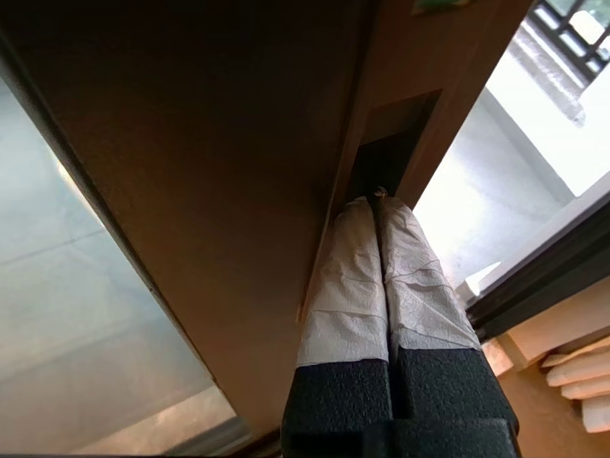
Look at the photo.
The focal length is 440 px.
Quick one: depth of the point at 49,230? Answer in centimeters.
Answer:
approx. 124.8 centimeters
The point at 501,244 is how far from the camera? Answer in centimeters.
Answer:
approx. 136.4 centimeters
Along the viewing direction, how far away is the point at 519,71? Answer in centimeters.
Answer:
approx. 146.0 centimeters
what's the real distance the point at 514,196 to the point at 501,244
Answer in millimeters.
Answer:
approx. 205 millimeters
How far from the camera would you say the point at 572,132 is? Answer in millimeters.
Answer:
approx. 1353 millimeters
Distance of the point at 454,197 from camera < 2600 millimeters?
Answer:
yes
